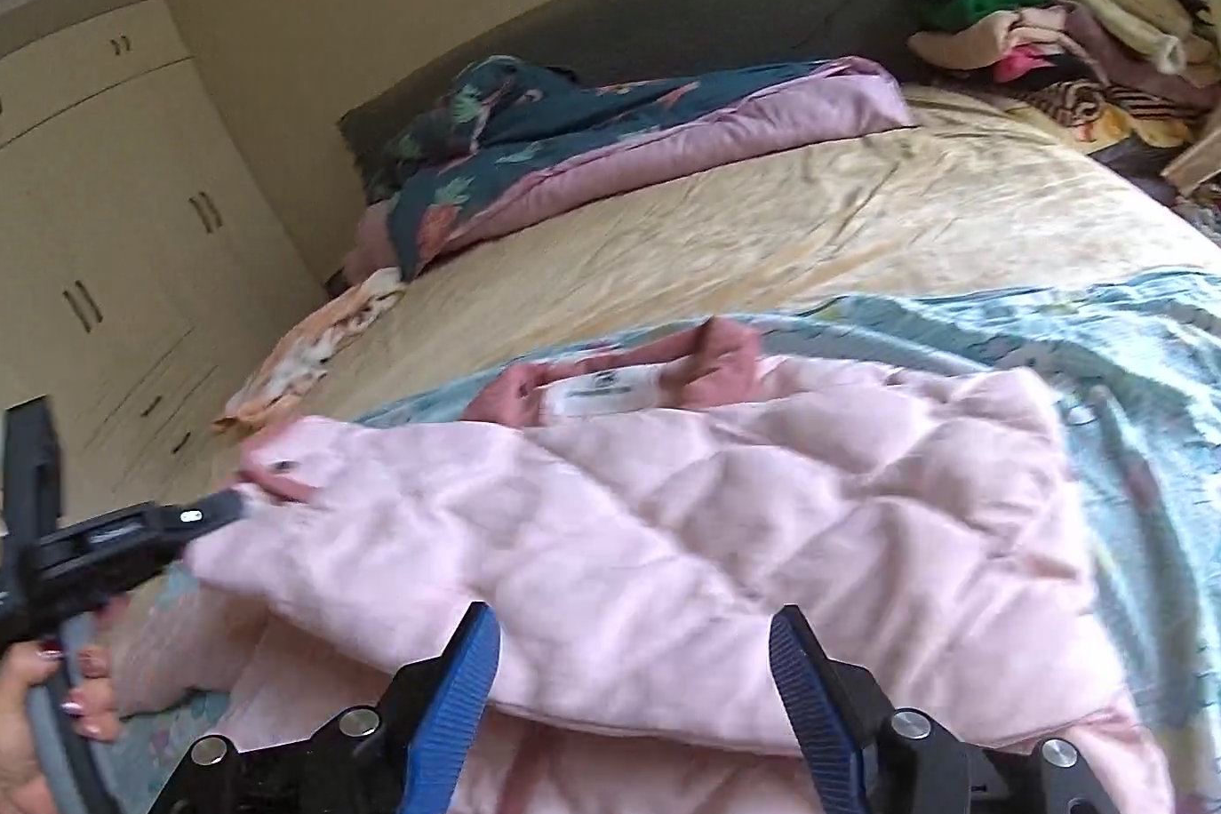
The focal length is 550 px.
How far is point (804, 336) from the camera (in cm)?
39.1
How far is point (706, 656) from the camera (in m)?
0.18
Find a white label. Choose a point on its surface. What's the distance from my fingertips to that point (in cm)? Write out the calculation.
Where the fingertips would meet: pixel (639, 629), depth ≈ 12.9 cm
White label: pixel (610, 391), depth ≈ 39.5 cm
Forward = object depth - fingertip depth = 39.5 - 12.9 = 26.6 cm
Right of the fingertips ≈ -1.9 cm
Down from the fingertips ≈ -10.0 cm
Straight-line distance = √(forward² + right² + down²) = √(26.6² + (-1.9)² + (-10.0)²) = 28.5 cm
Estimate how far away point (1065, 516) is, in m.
0.17
